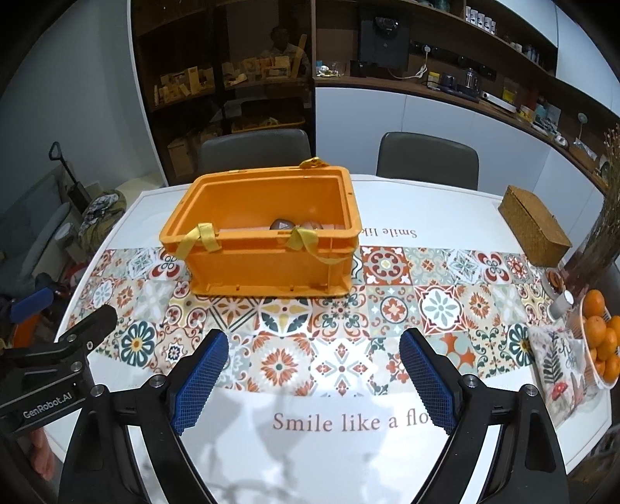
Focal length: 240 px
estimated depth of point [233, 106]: 126 cm
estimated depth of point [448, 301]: 39 cm
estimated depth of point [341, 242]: 31 cm
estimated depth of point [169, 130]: 101 cm
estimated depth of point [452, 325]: 36 cm
